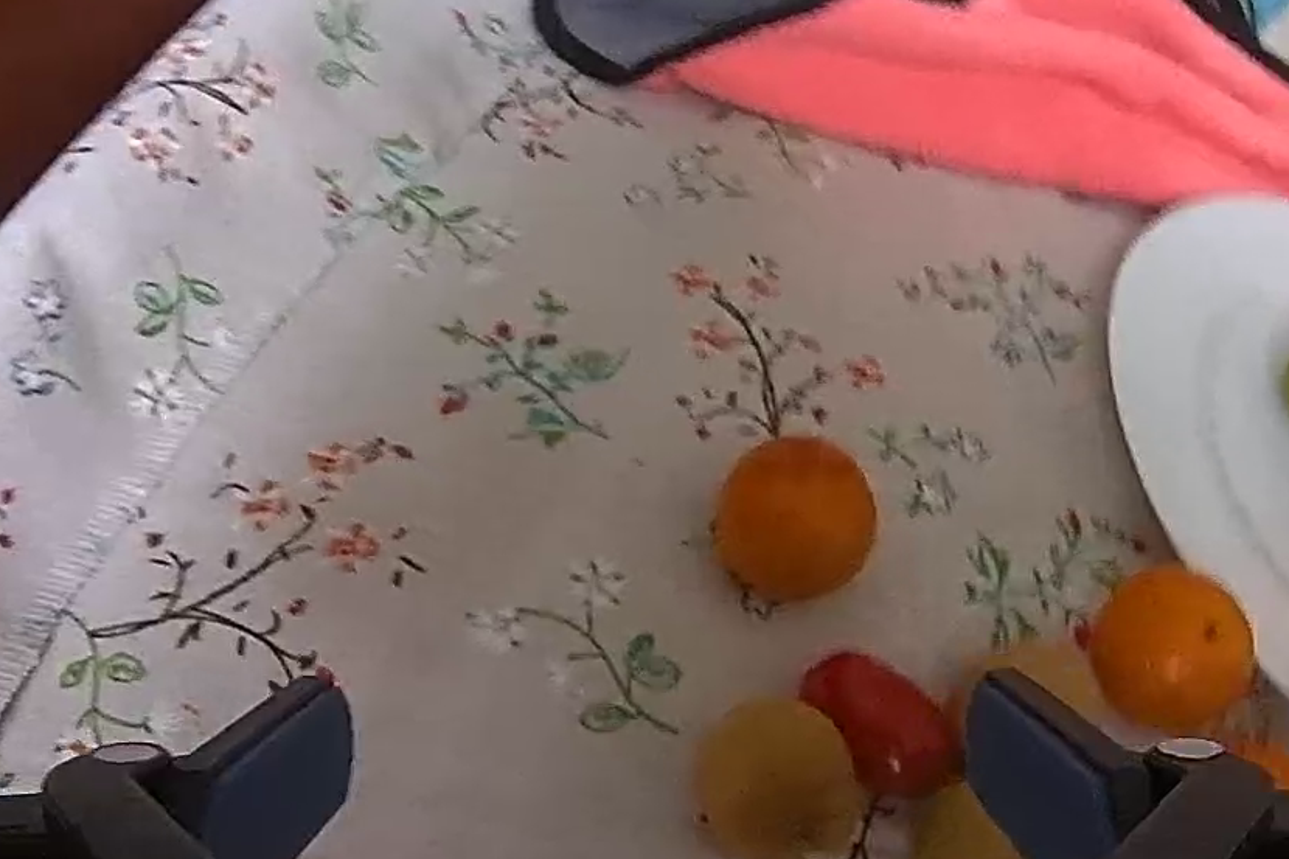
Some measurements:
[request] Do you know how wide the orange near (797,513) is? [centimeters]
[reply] 3.1 centimeters.
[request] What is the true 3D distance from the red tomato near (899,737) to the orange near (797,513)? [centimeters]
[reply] 4.4 centimeters.
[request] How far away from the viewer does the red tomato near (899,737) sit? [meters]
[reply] 0.195 meters.
